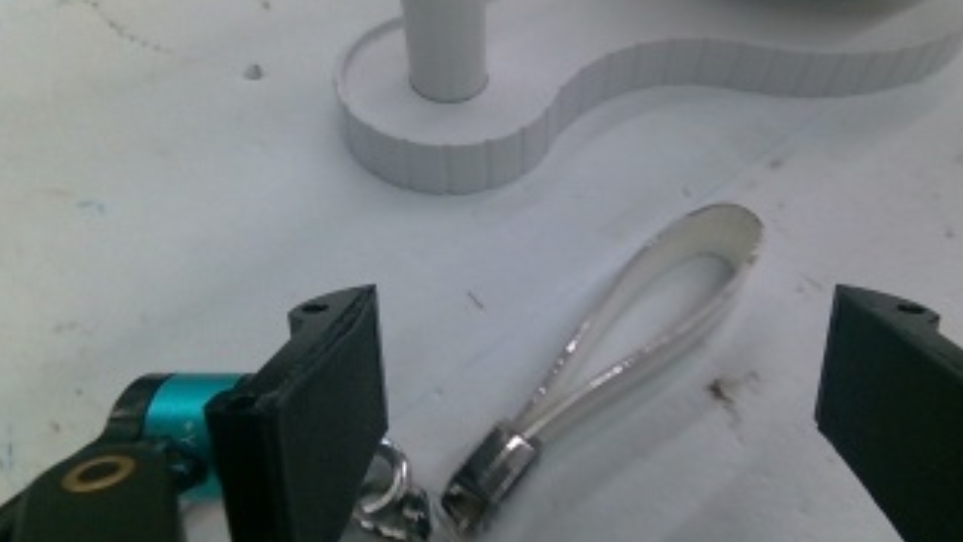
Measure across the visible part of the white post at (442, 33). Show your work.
Real size ≈ 1.8 cm
Endpoints: (405, 34), (483, 32)
Size in pixels = √((483 - 405)² + (34 - 32)²) = 78 px
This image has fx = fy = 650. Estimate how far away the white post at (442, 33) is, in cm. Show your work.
Depth = focal length · real size / size in pixels = 650 · 1.8 / 78 = 15.0 cm
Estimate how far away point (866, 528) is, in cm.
12.5
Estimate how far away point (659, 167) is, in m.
0.174
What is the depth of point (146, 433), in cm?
7.5
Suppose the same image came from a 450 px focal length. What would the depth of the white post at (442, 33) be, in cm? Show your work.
Depth = focal length · real size / size in pixels = 450 · 1.8 / 78 = 10.4 cm
